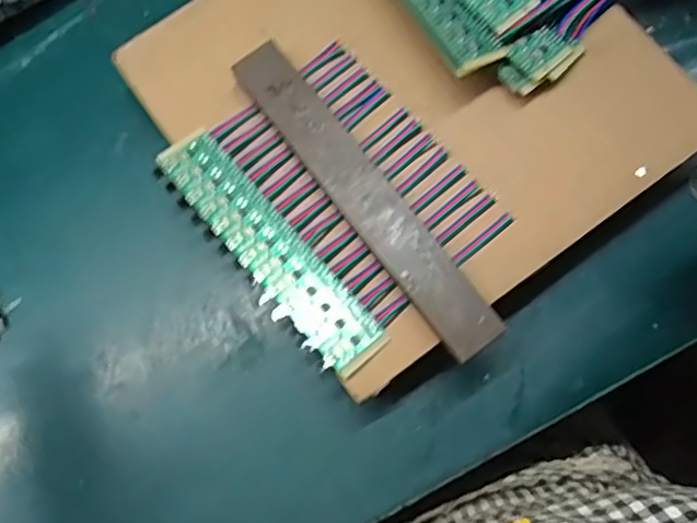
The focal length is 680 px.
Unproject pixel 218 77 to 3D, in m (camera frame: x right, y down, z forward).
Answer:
(-0.079, -0.111, 0.412)

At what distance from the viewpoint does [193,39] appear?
41.6 cm

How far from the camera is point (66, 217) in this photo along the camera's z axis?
43.0 cm

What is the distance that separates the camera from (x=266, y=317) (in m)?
0.406

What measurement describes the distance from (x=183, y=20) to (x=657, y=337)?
34.0cm

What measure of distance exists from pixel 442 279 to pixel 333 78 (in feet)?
0.466

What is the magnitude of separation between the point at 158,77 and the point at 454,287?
21.8cm

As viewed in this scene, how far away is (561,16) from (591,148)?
77 mm

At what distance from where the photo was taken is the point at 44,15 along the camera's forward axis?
18.55 inches

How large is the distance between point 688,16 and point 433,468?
0.328 metres

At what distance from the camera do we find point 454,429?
389mm

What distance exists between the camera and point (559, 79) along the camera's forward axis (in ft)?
1.282

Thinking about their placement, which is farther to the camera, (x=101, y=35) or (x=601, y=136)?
(x=101, y=35)

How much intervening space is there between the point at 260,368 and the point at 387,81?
0.185 meters

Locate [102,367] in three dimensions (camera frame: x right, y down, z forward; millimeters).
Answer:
(-148, 63, 409)

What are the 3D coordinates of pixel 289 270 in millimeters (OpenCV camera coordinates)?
(-32, 5, 374)

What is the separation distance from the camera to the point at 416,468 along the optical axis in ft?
1.257

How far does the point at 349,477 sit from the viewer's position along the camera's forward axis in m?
0.389

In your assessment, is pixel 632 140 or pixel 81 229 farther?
pixel 81 229

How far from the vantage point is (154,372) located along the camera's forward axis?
408 mm
